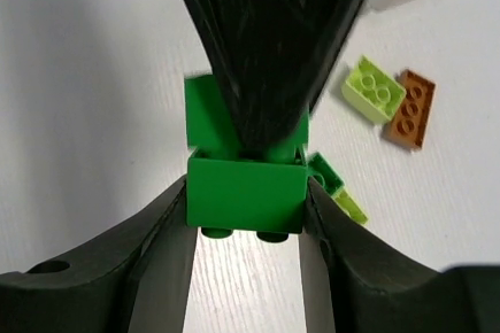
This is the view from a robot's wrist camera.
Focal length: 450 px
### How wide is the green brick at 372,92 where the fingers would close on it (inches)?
Around 1.8 in across.

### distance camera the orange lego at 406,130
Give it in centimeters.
Close to 37.0 cm.

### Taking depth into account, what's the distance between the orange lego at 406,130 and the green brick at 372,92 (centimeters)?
4.3 cm or so.

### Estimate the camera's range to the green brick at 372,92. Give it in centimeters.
Roughly 36.1 cm from the viewpoint.

